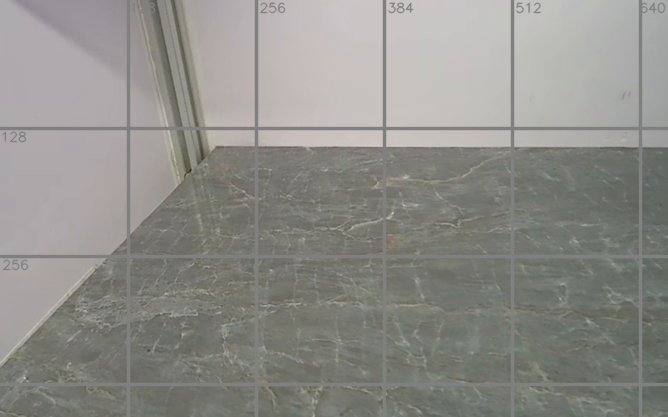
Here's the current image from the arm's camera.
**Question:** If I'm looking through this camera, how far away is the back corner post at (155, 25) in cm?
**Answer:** 49.7 centimetres.

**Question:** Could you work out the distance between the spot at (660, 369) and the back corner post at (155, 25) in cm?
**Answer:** 47.1 centimetres.

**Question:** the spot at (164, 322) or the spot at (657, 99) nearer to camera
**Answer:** The spot at (164, 322).

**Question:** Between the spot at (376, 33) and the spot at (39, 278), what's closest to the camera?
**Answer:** The spot at (39, 278).

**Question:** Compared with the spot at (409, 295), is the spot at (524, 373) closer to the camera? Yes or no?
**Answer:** Yes.

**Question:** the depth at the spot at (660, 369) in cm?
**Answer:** 28.0 centimetres.

